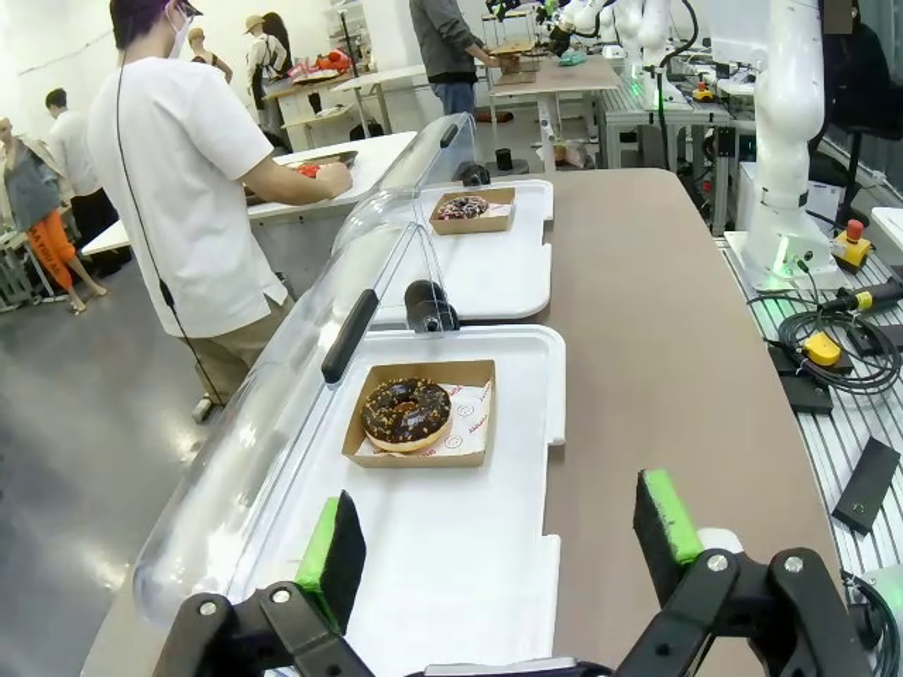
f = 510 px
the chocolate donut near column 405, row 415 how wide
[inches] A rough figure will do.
4 inches
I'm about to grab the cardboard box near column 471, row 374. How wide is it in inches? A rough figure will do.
6 inches
